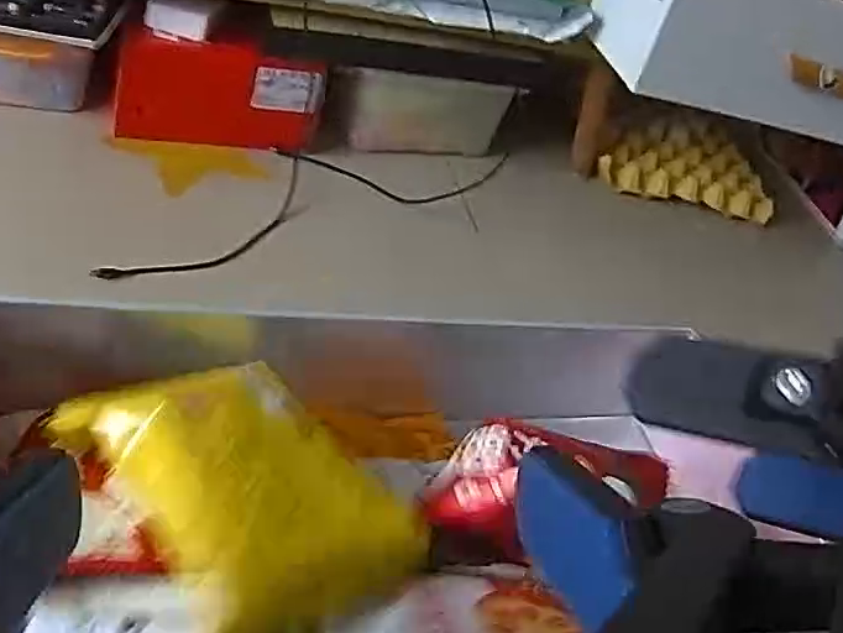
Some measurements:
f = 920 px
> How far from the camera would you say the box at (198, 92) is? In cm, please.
98.2 centimetres.
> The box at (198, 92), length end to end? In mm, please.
227 millimetres.
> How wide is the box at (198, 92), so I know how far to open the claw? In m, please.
0.128 metres.
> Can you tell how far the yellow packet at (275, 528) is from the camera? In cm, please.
19.2 centimetres.
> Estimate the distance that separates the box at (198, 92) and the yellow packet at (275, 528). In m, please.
0.829 metres.
